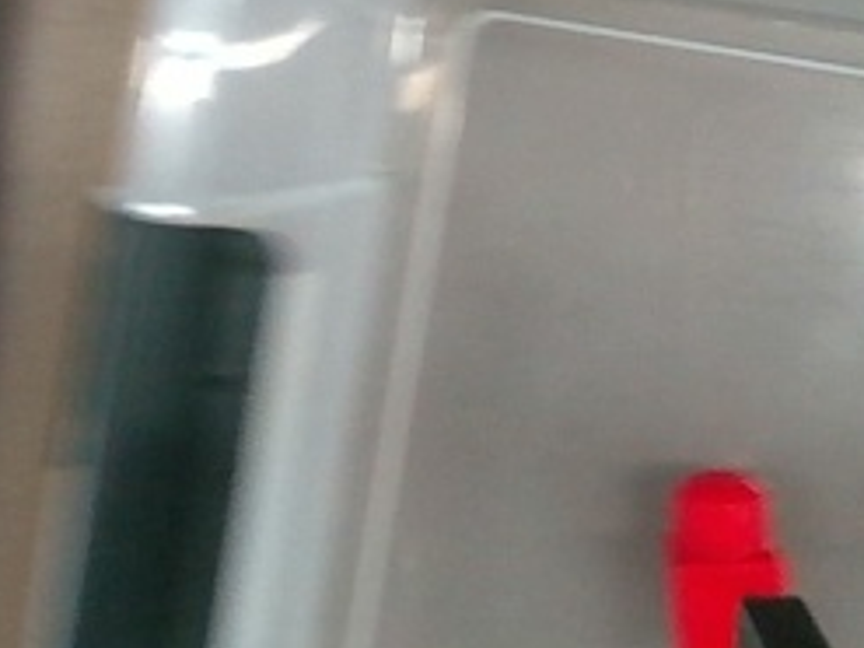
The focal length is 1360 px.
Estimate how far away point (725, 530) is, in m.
0.38
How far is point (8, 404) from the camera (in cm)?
43.6
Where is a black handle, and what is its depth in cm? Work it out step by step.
Position in the image: (148, 607)
Edge pixels: (76, 601), (210, 623)
Apparent span = sqrt((210 - 76)^2 + (623 - 601)^2) = 136 px
Real span: about 2.6 cm
Distance = focal length * real span / apparent span = 1360 * 2.6 / 136 = 26.0 cm
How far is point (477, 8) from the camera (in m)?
0.42
